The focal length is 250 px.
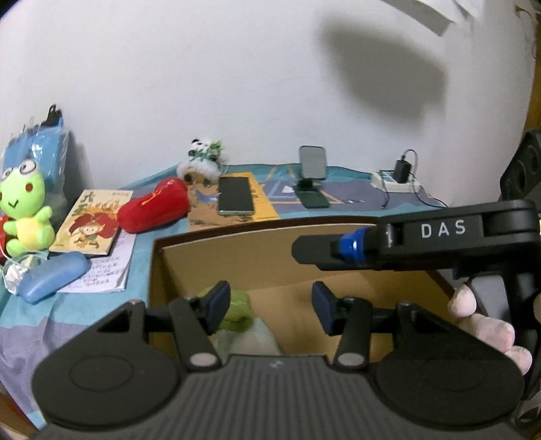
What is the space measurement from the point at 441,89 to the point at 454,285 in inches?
30.14

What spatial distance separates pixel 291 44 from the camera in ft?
1.623

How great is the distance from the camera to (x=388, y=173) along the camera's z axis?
758 millimetres

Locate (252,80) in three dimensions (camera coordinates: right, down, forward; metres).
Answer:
(-0.062, -0.343, 0.531)

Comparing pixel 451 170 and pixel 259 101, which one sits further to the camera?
pixel 451 170

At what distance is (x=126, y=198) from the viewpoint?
0.486m

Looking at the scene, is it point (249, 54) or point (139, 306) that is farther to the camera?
point (249, 54)

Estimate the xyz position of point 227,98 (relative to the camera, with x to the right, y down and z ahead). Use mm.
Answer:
(-123, -300, 541)

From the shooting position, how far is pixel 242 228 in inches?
11.89

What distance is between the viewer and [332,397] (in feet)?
0.149

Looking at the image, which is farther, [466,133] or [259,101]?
[466,133]

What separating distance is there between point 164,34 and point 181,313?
0.600 meters

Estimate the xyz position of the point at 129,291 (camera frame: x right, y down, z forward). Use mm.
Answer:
(-228, 103, 325)

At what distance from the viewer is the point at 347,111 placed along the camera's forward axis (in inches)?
25.01

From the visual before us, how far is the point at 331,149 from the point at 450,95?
1.754 ft

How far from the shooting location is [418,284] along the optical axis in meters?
0.290

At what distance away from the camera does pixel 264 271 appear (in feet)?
1.118

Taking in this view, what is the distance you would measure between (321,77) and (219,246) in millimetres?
516

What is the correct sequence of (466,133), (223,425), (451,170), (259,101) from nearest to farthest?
(223,425) < (259,101) < (466,133) < (451,170)

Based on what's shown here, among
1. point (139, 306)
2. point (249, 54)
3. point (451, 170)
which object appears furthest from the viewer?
point (451, 170)

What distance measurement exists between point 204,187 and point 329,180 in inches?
14.16

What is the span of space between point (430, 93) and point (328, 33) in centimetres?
41.7

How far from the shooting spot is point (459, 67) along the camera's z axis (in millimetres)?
600
